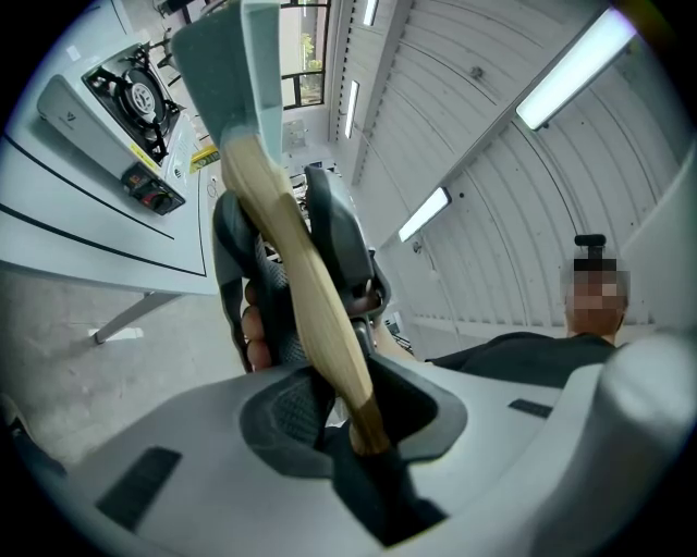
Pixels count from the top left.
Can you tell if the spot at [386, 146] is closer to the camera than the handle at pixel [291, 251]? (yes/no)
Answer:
no
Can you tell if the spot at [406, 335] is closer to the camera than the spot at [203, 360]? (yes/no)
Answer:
no
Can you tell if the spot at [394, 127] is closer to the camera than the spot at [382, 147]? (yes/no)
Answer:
yes
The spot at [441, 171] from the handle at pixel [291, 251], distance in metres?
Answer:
2.27 metres
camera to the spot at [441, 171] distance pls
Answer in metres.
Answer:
1.60 metres
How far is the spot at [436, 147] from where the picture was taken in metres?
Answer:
1.52 metres
